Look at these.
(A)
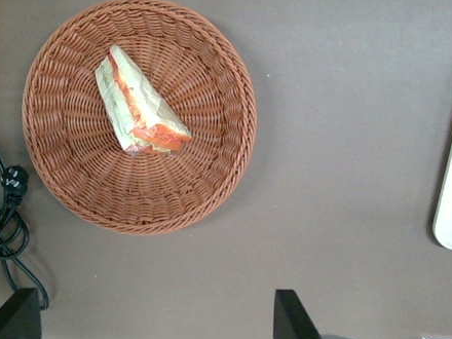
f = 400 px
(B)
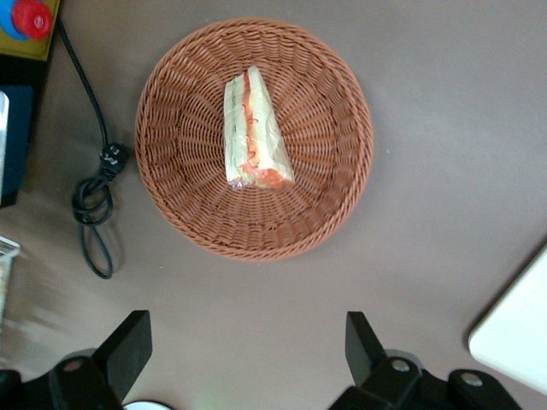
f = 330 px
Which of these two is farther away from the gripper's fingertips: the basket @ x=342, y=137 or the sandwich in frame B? the basket
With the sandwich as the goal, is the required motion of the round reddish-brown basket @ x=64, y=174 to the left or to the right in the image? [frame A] right
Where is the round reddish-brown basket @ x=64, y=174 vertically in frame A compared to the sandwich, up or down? down
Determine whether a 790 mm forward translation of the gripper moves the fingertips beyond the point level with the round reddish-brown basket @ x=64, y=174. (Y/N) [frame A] Y
